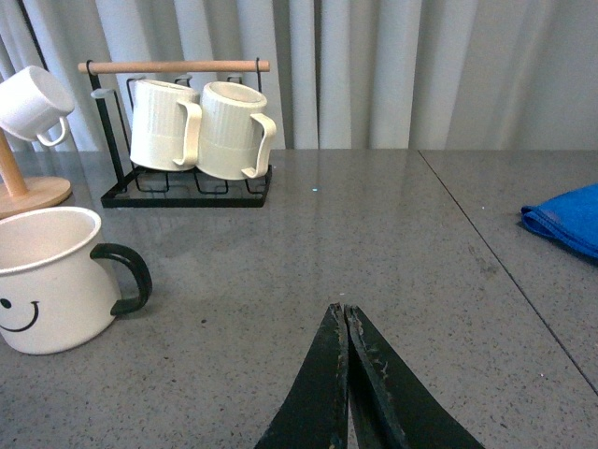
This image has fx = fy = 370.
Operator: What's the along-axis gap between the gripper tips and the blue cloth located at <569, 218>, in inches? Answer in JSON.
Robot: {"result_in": 10.9}
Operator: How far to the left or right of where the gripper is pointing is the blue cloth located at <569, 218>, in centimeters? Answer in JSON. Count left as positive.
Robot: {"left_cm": -28.4}
